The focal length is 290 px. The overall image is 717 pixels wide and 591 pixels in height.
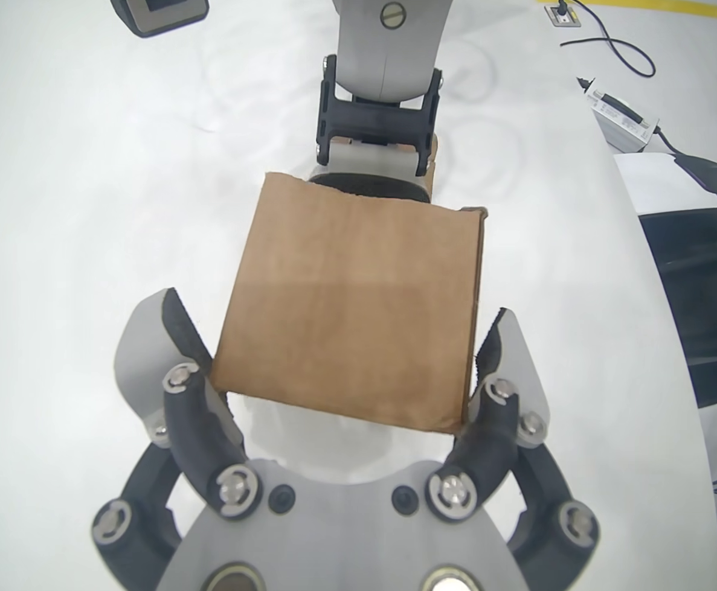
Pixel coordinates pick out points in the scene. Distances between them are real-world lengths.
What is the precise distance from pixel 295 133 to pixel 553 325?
21.7cm

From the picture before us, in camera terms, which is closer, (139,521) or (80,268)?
(139,521)

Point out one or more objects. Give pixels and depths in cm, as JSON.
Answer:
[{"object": "carton", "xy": [353, 309], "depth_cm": 9.4}, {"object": "power adapter", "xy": [621, 120], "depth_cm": 86.4}]

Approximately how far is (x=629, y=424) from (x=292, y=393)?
0.668ft

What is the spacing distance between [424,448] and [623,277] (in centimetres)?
17.5

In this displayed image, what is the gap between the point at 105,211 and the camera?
184 mm

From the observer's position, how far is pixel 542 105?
225 millimetres

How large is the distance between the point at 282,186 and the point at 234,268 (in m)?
0.093

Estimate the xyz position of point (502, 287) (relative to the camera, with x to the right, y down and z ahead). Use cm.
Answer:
(9.2, -0.5, 18.5)

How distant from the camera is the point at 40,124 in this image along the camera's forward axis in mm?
200

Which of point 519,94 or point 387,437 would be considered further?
point 519,94

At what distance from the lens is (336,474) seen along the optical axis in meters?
0.152

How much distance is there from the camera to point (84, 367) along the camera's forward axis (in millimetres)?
158

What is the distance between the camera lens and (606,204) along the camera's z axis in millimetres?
206

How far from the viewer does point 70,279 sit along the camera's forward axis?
0.171m

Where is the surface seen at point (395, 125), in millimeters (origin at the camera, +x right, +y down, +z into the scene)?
(15, -68, 116)

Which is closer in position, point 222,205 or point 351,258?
point 351,258

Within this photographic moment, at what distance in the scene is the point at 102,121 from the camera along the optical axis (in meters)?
0.202
